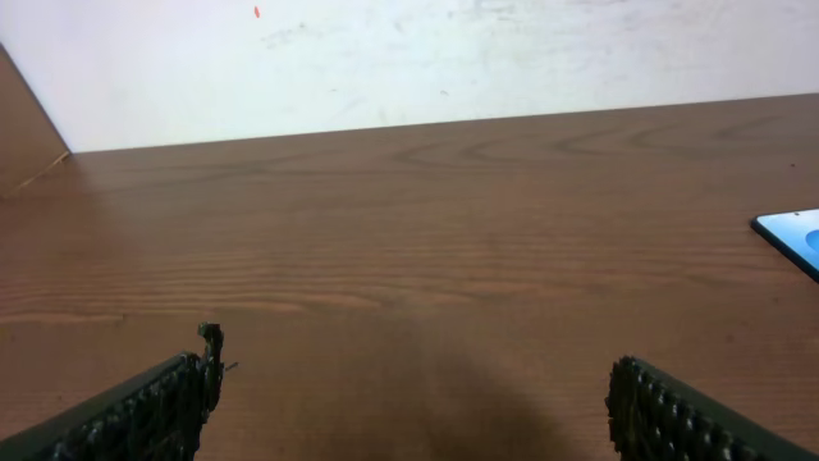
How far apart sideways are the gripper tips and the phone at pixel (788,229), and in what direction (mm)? right: 307
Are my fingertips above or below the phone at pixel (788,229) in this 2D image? below
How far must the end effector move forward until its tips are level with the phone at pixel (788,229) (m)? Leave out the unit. 0.231
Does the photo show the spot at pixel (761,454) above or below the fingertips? below
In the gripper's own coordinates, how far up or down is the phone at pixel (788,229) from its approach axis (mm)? down: 74
